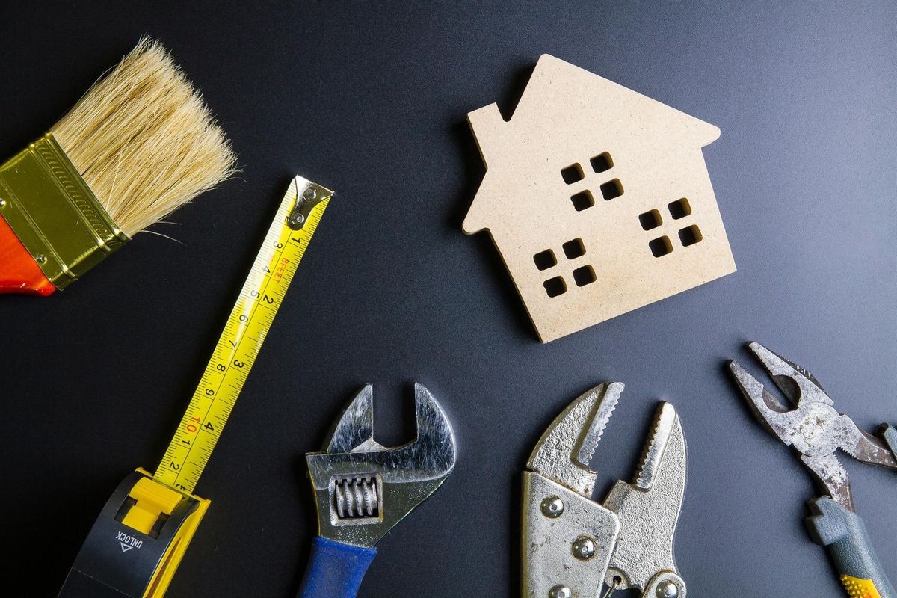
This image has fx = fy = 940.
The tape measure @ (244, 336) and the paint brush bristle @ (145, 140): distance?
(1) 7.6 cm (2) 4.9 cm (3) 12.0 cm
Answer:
1
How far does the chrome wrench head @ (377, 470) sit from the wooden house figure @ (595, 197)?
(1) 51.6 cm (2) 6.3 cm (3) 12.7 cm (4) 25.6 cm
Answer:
3
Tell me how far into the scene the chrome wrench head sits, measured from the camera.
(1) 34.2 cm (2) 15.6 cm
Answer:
1
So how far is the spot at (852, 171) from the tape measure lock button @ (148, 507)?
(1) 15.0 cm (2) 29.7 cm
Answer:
2
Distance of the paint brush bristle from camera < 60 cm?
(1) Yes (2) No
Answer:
1
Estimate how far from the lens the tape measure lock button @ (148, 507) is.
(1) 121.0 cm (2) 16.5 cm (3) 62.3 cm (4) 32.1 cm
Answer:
4
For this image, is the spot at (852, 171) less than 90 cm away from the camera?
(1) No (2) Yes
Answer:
2
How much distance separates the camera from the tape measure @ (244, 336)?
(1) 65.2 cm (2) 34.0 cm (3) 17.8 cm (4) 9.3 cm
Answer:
2
